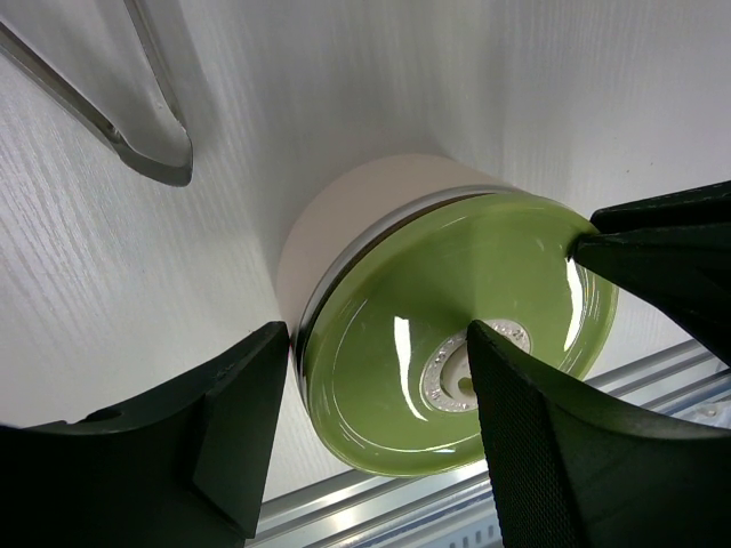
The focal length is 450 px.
> Distance of the point at (259, 120) from the lens, in cm? Answer in JSON.
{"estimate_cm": 16.6}
> Report the depth value at the point at (404, 201). In cm, please. Answer in JSON.
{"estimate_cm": 13.6}
> Depth to the point at (347, 250), please. In cm, please. Answer in JSON.
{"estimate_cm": 13.4}
